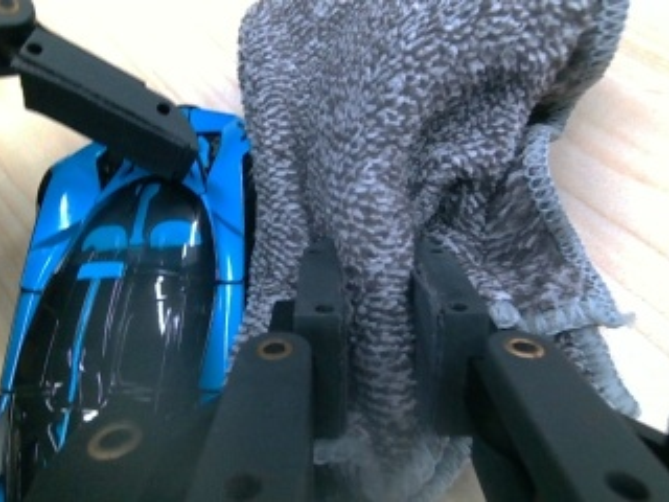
What's the distance from my viewpoint to the bunched grey knitted cloth at x=412, y=147?

About 8.2 centimetres.

What's the range from the camera to point x=191, y=293?

About 10.4 centimetres.

If I'm looking through this camera, how far away is point x=483, y=172?

About 8.6 centimetres.

Would point x=193, y=266 be farther from the viewpoint than point x=532, y=65? Yes or no?

Yes.

